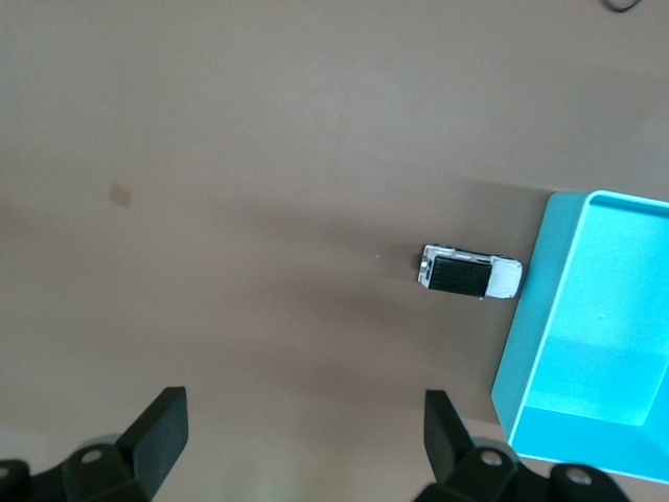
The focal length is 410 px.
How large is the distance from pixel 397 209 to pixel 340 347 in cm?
20.6

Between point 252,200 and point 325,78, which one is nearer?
point 325,78

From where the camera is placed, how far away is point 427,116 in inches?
19.31

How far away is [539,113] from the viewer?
483 millimetres

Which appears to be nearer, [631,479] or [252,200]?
[252,200]

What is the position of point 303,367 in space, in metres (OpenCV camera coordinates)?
(-0.047, 0.163, 0.573)

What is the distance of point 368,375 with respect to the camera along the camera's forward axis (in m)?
0.57

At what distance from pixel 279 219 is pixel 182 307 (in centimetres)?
18.8

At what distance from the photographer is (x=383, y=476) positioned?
0.61 meters

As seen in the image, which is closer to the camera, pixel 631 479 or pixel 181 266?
pixel 181 266

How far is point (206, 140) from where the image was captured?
1.672 ft

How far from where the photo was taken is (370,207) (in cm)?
51.9

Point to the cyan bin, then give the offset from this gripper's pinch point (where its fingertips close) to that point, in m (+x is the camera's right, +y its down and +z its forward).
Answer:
[544,303], offset (0.245, -0.002, 0.290)

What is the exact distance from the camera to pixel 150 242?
0.54 m

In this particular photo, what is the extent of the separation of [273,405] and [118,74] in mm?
487

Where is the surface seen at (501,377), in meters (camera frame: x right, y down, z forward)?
(0.219, 0.166, 0.538)

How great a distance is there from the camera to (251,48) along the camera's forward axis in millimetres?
483

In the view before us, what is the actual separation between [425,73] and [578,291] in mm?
341

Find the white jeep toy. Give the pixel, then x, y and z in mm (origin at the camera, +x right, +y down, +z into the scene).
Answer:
[470, 273], at (159, 25, 479)
